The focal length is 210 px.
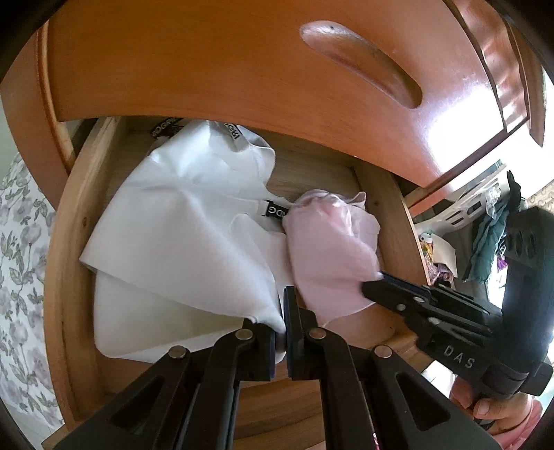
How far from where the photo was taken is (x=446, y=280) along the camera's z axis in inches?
24.89

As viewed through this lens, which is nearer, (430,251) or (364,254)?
(364,254)

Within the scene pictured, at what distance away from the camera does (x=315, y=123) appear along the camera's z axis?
0.125 meters

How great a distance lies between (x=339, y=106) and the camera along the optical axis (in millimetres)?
112

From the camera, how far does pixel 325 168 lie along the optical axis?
0.299m

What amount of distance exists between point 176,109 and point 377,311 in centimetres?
27.2

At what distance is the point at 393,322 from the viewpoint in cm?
22.6

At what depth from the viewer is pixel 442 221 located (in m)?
0.660

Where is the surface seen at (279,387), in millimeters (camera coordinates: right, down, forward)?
(3, 124, 145)

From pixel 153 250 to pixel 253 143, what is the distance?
0.437 feet

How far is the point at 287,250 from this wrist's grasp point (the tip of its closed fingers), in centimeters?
4.7

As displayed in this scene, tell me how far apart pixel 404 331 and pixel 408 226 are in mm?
139

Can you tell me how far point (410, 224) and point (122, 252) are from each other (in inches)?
11.96

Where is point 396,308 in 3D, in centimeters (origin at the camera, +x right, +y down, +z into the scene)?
(7.7, 4.5, 11.6)

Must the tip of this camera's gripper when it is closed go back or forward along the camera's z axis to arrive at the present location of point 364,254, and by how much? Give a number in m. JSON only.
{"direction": "forward", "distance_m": 0.020}

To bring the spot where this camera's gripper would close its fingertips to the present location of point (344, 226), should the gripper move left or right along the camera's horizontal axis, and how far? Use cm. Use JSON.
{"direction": "right", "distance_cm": 5.5}

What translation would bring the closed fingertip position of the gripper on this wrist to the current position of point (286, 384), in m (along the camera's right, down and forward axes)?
(0.009, 0.089, 0.018)

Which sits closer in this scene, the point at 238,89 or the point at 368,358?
the point at 368,358

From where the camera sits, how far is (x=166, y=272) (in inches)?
4.25

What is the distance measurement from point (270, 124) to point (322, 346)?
0.125 meters

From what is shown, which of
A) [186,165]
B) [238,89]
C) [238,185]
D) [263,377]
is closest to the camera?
[263,377]

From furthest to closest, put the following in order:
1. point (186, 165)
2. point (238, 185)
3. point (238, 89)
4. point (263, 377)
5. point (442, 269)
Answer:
point (442, 269), point (238, 185), point (186, 165), point (238, 89), point (263, 377)

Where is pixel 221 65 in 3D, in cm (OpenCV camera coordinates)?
(-2.7, -8.6, 7.7)

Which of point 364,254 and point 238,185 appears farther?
point 238,185

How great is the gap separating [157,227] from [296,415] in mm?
176

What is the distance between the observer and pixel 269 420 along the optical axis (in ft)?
0.405

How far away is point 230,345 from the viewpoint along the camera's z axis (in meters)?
0.068
